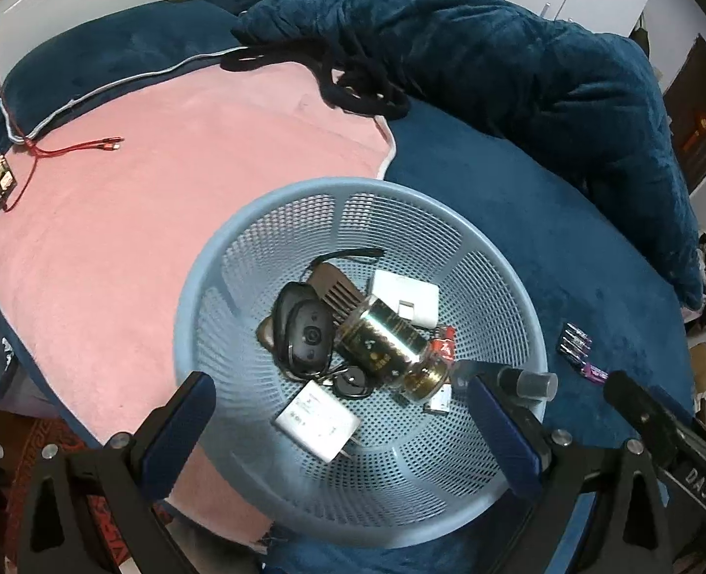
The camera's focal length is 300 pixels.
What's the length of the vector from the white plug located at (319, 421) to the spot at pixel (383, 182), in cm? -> 19.0
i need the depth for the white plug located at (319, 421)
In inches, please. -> 7.2
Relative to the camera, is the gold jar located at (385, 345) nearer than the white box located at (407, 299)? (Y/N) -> Y
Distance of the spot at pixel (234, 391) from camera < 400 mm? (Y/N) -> Y
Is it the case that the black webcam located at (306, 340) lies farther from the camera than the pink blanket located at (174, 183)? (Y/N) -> N
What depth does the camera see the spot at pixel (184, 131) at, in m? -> 0.320
